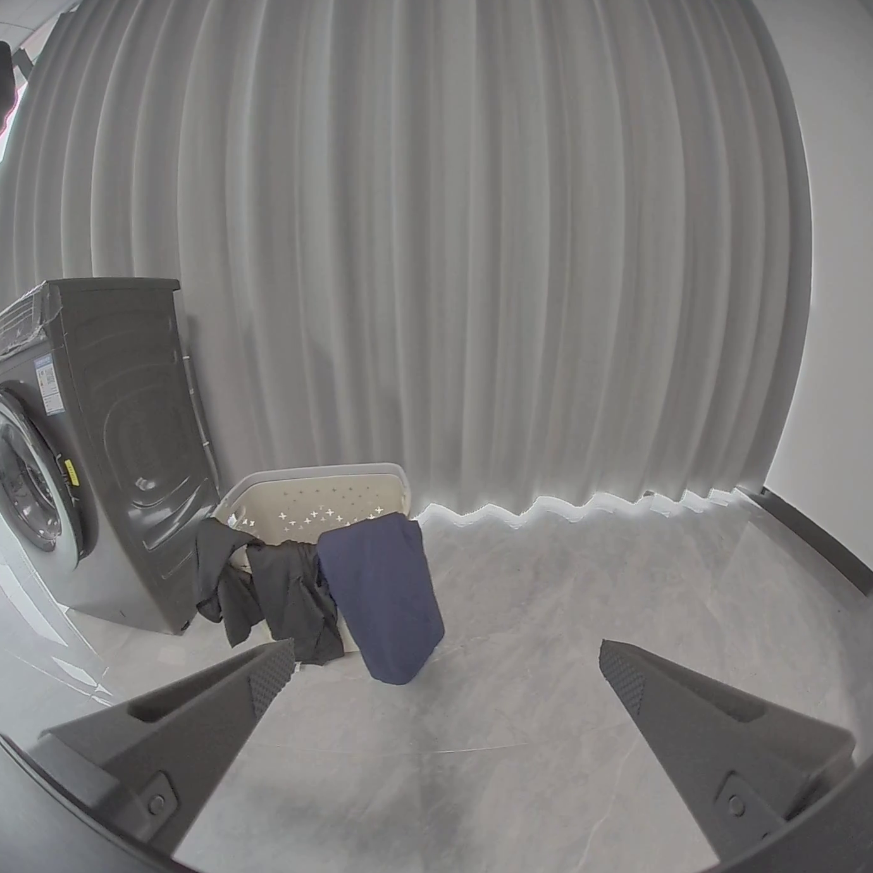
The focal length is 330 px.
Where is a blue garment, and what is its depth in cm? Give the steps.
Location: (372, 562)
Edge pixels: (342, 614), (432, 588)
Apparent size = sqrt((432 - 342)**2 + (614 - 588)**2) = 94 px
Real size ~ 16.0 cm
Distance from the camera = focal length * real size / apparent size = 330 * 16.0 / 94 = 56.2 cm
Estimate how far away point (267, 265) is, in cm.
76.5
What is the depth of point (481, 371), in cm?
93.5
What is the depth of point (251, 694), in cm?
7.5
